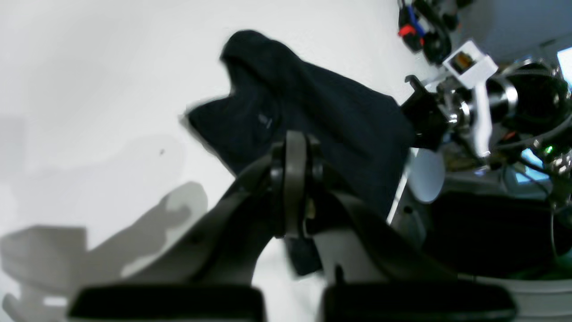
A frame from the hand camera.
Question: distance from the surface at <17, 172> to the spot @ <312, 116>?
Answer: The Euclidean distance from the surface at <17, 172> to the spot @ <312, 116> measures 25.0 centimetres.

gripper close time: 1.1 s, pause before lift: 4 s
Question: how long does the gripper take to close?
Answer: 1.1 s

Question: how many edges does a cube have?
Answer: a cube has 12 edges.

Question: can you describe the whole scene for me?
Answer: a pale, smooth surface fills much of the view, with a crumpled black cloth on it and soft shadows to the left. black gripper parts poke in at the bottom, and there's dark mechanical-looking equipment with some cables off to the right.

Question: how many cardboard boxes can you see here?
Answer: none

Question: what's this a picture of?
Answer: a dark piece of fabric lying on a white surface, with a black gripper reaching in from the bottom.

